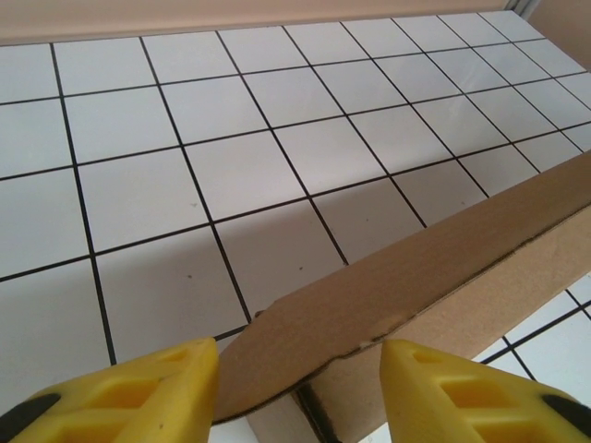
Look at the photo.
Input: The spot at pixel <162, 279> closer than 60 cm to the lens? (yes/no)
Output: yes
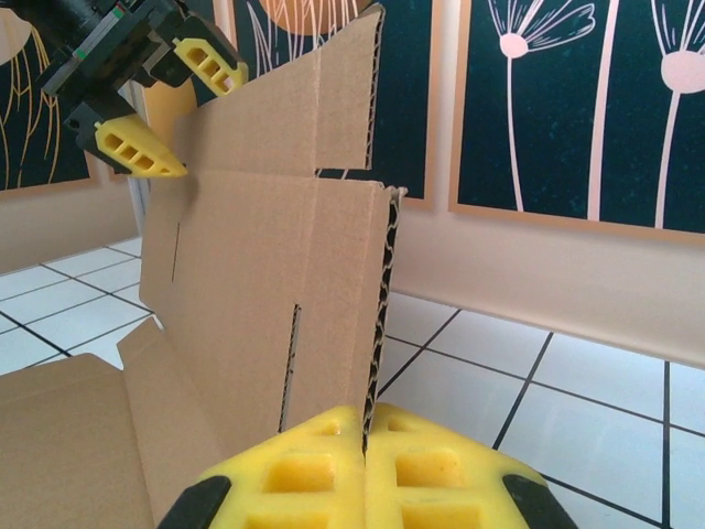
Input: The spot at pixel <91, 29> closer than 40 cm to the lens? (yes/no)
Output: yes
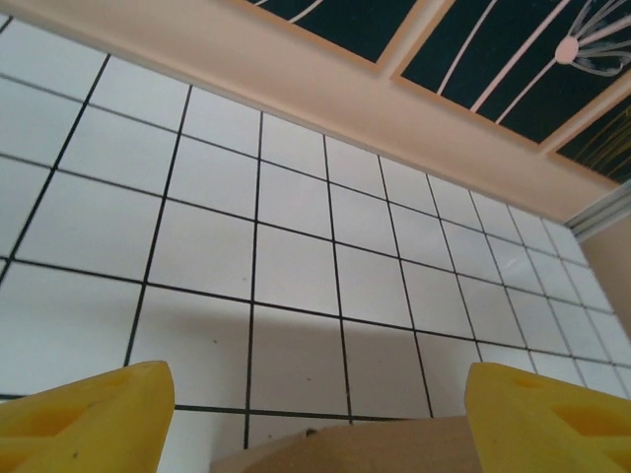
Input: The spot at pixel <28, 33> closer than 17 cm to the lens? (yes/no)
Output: no
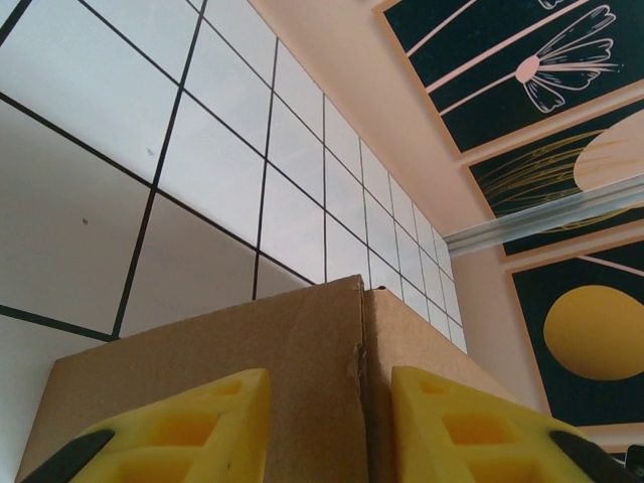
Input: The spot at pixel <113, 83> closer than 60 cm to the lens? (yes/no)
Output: yes
